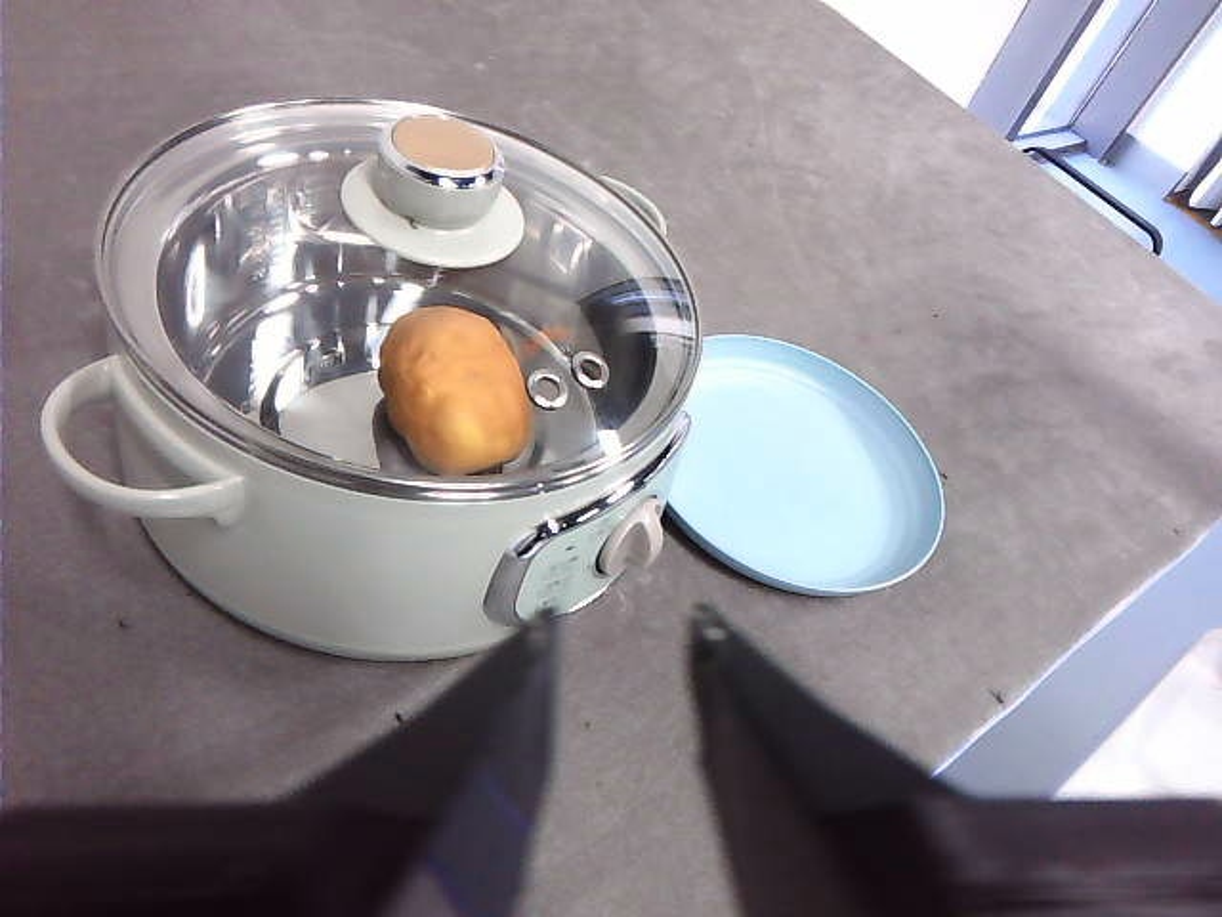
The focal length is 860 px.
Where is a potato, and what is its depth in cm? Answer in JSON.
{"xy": [455, 392], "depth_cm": 36.9}
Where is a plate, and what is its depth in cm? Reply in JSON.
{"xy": [812, 469], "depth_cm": 54.4}
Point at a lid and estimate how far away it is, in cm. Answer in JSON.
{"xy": [413, 249], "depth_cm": 32.4}
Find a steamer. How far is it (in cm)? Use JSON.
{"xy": [363, 553], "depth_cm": 30.8}
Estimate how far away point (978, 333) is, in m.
0.712
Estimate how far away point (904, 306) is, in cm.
70.8
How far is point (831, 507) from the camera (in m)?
0.526
